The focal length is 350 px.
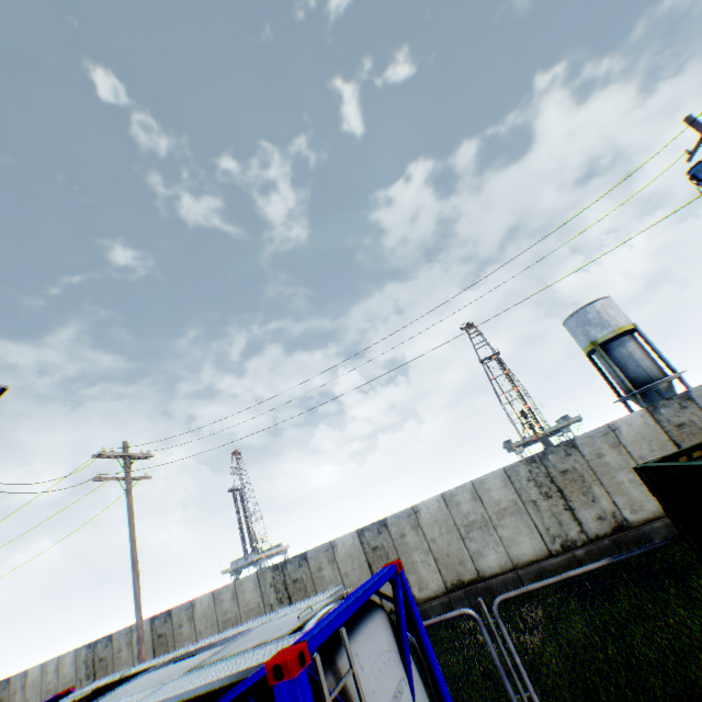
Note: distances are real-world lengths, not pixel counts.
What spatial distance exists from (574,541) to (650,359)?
23013 millimetres

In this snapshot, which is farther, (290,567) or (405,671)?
(290,567)

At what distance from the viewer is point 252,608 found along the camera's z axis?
47.5 feet

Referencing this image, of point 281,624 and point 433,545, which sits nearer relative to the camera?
point 281,624

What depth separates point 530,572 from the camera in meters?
11.4

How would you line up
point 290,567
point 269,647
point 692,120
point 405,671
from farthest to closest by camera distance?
point 290,567
point 692,120
point 405,671
point 269,647

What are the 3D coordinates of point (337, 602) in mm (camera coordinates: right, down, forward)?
(-154, 2818, 3930)

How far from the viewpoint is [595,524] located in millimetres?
11133

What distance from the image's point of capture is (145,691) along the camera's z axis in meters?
3.45

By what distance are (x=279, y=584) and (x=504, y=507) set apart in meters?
9.47

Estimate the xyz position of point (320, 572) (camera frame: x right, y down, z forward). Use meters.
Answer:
(-1.19, 8.74, 13.88)

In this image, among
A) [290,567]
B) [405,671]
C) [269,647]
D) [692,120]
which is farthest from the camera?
[290,567]

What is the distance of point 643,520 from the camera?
35.2 feet

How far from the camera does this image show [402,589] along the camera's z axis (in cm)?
461

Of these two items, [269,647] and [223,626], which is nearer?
[269,647]

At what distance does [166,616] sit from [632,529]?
18.9m

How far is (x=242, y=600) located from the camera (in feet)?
48.3

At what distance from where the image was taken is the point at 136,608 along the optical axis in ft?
37.7

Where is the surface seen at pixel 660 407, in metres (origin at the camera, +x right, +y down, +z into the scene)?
(10.05, 1.83, 11.38)

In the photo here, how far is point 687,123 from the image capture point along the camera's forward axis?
9508 millimetres

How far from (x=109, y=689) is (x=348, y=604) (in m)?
4.82

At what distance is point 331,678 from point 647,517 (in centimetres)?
1227

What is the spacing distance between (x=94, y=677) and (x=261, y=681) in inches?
862
